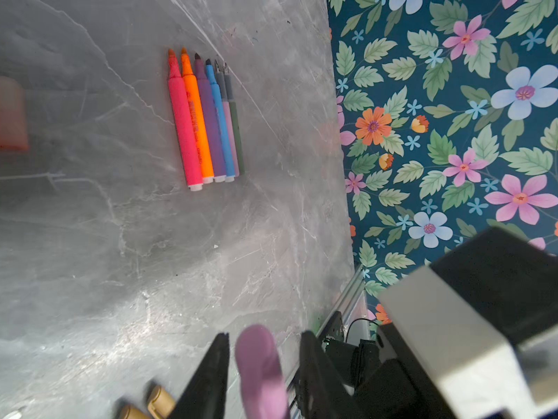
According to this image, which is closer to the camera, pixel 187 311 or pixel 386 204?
pixel 187 311

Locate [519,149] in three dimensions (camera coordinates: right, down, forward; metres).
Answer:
(0.480, -0.112, 0.496)

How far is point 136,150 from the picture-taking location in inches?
7.61

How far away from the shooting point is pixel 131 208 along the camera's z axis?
0.189 m

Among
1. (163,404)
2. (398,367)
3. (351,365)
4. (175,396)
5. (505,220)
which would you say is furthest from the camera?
(505,220)

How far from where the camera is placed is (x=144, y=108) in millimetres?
201

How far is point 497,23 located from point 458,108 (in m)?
0.141

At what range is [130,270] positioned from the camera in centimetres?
18.6

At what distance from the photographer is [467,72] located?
0.511m

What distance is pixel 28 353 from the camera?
0.444 feet

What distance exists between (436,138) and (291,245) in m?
0.439

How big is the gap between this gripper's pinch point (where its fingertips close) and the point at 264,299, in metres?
0.244

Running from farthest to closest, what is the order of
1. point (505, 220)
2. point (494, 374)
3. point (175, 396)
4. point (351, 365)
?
point (505, 220)
point (351, 365)
point (175, 396)
point (494, 374)

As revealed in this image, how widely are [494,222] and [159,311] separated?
2.208ft

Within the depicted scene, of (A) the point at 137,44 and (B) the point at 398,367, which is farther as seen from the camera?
(A) the point at 137,44

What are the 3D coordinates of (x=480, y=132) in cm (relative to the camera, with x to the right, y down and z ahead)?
(42.5, -15.2, 52.2)

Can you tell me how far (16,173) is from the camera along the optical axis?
0.442 ft

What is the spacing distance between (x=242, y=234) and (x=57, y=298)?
0.182 metres

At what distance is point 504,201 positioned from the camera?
1.718ft

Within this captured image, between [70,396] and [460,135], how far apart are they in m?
0.721

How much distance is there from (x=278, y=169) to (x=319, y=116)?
20.5 cm

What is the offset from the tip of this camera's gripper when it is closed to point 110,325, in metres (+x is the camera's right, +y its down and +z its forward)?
(-0.124, 0.031, 0.079)

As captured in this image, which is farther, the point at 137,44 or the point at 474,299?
the point at 137,44

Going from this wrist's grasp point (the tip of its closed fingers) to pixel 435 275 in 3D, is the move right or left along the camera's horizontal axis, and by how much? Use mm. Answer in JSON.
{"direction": "right", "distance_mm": 58}

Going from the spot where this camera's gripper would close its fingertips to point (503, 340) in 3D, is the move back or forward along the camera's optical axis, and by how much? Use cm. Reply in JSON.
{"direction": "back", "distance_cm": 3.2}

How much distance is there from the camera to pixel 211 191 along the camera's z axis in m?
0.259

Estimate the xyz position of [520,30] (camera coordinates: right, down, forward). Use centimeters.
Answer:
(44.4, -30.9, 46.2)
